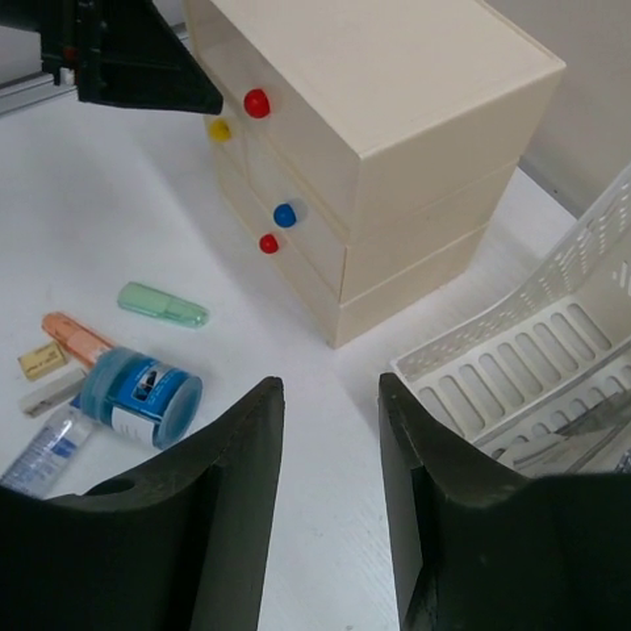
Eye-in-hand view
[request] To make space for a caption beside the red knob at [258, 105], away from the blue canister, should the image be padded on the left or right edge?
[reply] right
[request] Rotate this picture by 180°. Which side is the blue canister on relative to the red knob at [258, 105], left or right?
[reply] right
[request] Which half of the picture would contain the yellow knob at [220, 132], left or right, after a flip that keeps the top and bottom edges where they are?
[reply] right
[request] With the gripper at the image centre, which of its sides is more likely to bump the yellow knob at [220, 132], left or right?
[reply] left
